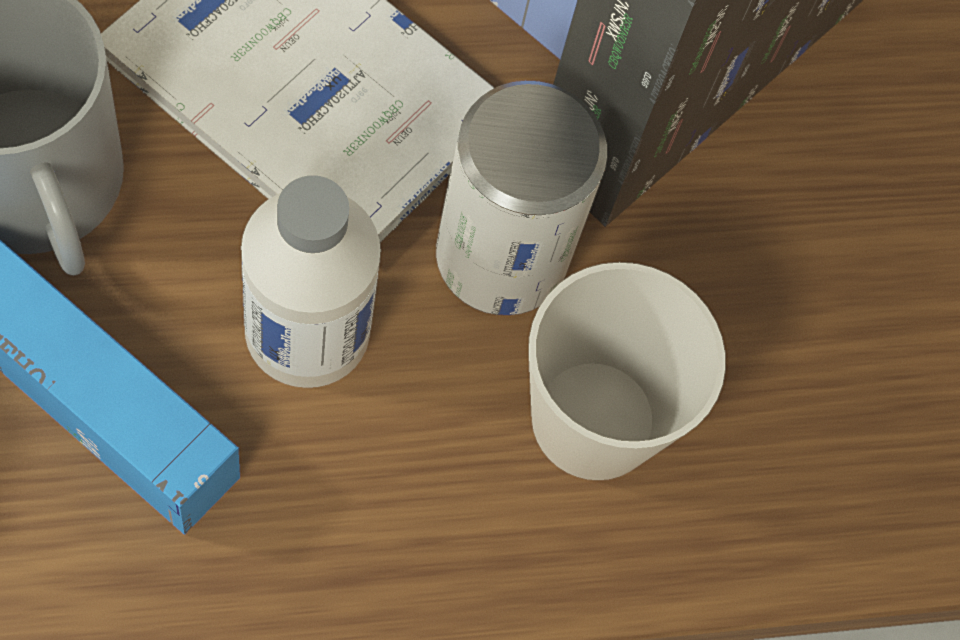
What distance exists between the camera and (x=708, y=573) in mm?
842

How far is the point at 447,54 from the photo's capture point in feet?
3.013

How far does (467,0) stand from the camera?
37.35 inches

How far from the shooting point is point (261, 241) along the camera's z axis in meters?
0.766

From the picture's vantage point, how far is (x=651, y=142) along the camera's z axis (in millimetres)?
841

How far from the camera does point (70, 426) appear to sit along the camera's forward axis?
821mm

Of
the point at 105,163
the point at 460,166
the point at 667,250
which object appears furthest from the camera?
the point at 667,250

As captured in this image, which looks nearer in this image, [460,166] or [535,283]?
[460,166]

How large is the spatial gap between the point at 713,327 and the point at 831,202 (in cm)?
16.6

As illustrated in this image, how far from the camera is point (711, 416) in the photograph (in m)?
0.873

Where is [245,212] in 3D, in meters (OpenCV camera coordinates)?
(-0.116, -0.053, 0.888)

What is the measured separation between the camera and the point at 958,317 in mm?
908

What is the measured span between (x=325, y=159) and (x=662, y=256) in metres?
0.176

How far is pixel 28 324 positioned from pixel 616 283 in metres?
0.265

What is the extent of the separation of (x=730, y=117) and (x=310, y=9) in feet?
0.740

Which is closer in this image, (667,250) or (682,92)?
(682,92)

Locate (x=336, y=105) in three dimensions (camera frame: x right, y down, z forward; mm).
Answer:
(-72, -108, 900)

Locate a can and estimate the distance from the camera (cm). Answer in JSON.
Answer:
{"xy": [518, 195], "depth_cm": 77.0}

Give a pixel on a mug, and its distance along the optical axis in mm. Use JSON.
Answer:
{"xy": [38, 105], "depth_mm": 894}
